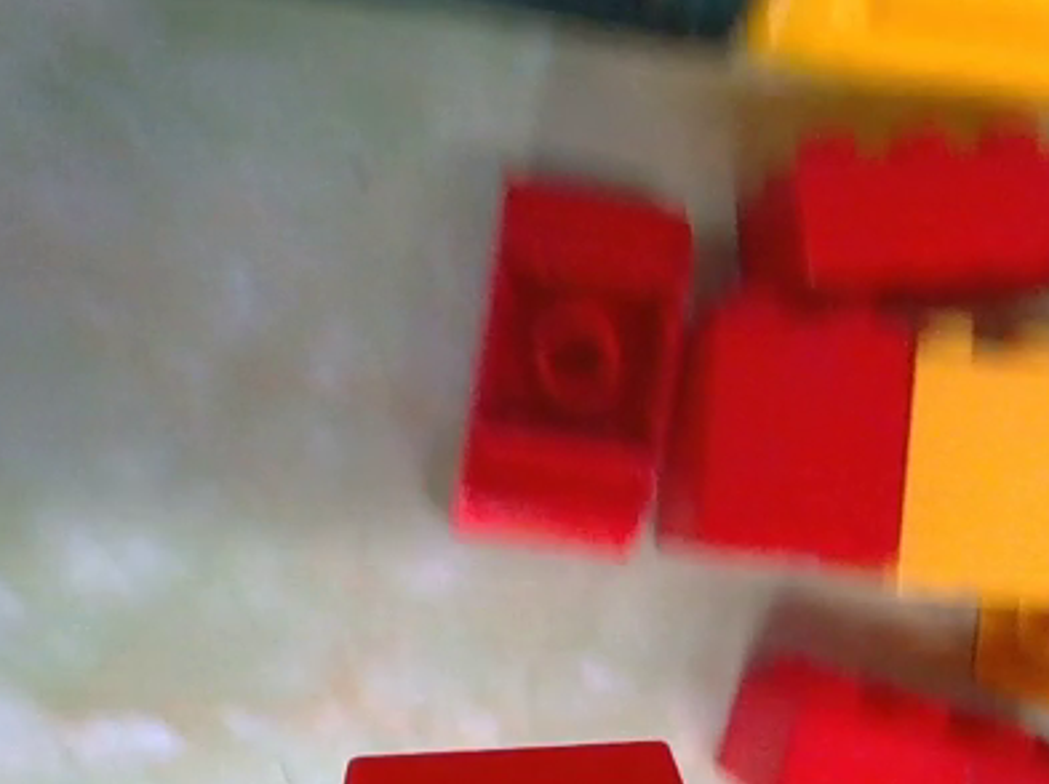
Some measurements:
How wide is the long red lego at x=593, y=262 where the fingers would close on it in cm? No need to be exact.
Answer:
3 centimeters.
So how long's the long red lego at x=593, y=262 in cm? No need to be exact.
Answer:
6 centimeters.
